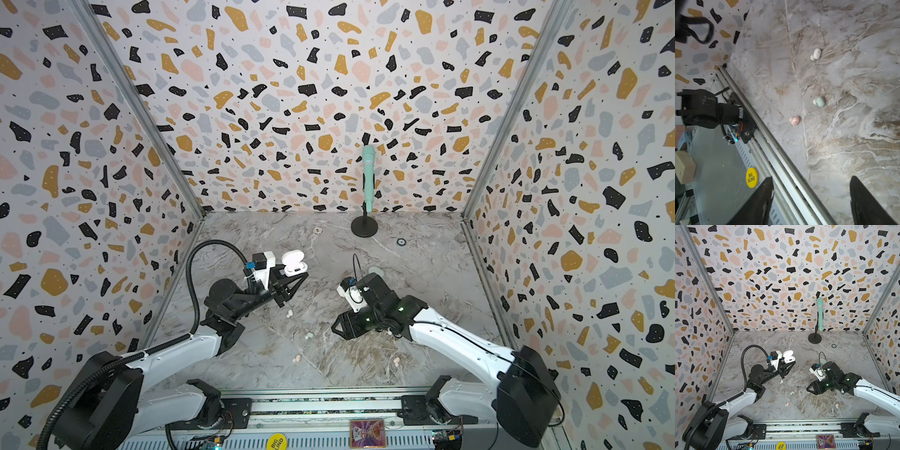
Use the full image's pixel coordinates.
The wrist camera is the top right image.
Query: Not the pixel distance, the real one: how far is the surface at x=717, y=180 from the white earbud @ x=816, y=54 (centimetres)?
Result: 54.3cm
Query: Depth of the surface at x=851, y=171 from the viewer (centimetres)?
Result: 20.6cm
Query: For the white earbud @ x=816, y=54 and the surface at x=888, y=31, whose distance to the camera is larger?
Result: The white earbud @ x=816, y=54
